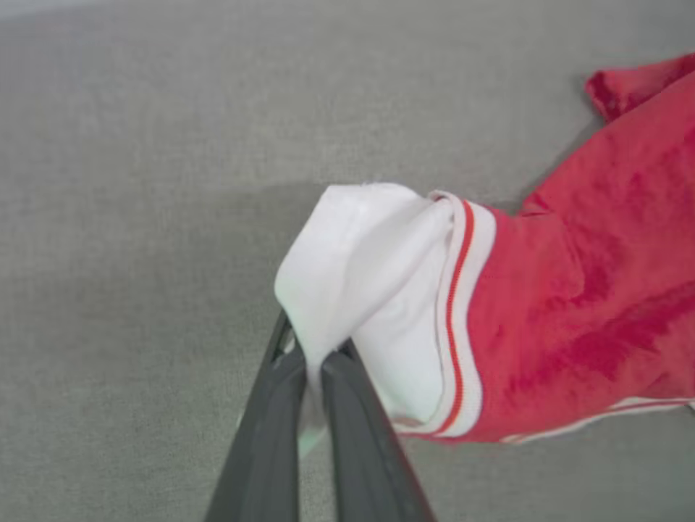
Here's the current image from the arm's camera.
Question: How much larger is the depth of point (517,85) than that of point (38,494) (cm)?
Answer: 11.1

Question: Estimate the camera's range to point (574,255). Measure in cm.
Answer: 23.7

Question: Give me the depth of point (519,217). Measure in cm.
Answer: 23.6

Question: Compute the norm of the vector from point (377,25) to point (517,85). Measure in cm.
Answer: 11.5

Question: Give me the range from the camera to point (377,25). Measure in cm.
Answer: 26.7

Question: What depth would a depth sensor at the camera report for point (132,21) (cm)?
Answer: 23.1

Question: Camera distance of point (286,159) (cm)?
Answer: 22.2

